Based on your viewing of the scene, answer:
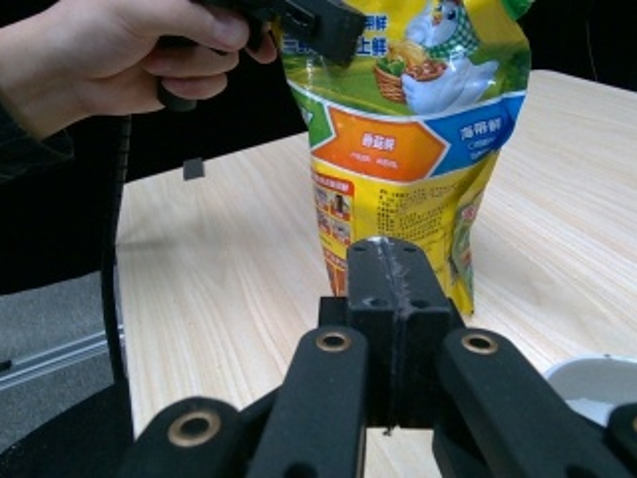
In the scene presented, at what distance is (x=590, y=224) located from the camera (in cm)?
31.3

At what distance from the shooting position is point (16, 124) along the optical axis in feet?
0.877

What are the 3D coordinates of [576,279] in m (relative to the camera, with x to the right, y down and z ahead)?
(0.166, 0.026, 0.270)

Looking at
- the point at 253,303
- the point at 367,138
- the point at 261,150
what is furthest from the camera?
the point at 261,150

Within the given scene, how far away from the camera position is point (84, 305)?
133.3cm

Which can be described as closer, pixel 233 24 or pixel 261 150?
pixel 233 24

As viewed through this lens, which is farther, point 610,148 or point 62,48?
point 610,148

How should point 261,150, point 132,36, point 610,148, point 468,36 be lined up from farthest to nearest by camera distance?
point 261,150
point 610,148
point 132,36
point 468,36

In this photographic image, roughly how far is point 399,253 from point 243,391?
16.7cm

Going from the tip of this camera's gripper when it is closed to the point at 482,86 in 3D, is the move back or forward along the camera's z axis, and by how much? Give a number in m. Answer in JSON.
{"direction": "forward", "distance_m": 0.063}

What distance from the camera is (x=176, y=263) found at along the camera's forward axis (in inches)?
13.36

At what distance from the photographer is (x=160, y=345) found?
27.2 centimetres

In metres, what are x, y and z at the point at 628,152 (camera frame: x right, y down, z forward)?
(0.291, -0.082, 0.392)

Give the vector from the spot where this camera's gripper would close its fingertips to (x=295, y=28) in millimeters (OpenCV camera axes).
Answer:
(-24, -99, 80)

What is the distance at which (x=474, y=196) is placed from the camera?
217 millimetres

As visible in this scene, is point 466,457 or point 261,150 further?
point 261,150

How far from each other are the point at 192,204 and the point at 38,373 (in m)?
1.004

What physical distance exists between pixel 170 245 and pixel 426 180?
0.786 feet

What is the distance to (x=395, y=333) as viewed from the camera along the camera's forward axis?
0.253 ft

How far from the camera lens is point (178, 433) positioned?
0.055 m

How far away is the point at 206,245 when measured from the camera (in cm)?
35.4

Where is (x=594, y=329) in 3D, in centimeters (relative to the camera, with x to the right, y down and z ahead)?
(15.7, 5.2, 23.8)

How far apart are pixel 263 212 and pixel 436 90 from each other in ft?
0.766

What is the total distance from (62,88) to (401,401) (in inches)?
10.82

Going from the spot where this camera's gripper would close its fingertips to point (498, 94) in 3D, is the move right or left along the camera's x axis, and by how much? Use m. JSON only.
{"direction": "right", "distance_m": 0.062}

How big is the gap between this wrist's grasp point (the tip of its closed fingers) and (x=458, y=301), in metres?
0.153

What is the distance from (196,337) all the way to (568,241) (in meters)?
0.263
